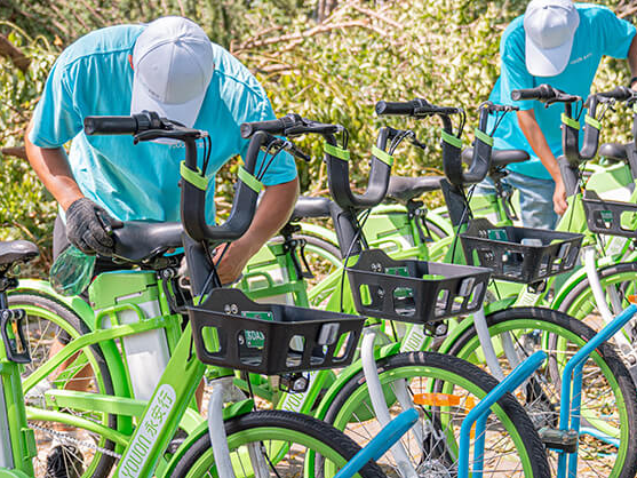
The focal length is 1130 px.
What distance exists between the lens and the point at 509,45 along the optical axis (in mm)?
5093

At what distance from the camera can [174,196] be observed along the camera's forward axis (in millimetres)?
3763

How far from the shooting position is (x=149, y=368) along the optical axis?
3495mm

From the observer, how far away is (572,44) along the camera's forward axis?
202 inches

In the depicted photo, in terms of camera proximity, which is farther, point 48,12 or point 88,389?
point 48,12

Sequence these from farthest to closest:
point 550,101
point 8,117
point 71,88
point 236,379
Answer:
point 8,117, point 550,101, point 71,88, point 236,379

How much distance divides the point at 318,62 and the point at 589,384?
4.69 metres

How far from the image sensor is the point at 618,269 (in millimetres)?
4271

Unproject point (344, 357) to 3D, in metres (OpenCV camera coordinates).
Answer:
(0.06, 0.27, 2.61)

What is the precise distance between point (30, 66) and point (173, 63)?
13.6 ft

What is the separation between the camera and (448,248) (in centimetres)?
452

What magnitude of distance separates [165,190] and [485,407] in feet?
4.58

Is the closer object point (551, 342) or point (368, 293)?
point (368, 293)

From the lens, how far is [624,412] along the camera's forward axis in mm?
3619

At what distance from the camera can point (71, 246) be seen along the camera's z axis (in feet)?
11.7

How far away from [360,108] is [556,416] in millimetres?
4248

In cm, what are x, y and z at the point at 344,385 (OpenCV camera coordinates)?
(7, 42, 319)

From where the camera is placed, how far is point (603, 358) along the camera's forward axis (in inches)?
141

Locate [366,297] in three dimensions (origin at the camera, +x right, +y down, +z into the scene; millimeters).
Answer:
(132, 161, 3085)

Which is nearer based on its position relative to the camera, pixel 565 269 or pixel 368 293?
pixel 368 293

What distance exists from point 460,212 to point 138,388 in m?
1.26

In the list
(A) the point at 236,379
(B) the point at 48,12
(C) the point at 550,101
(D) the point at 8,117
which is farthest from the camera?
(B) the point at 48,12

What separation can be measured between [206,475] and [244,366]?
0.40 metres
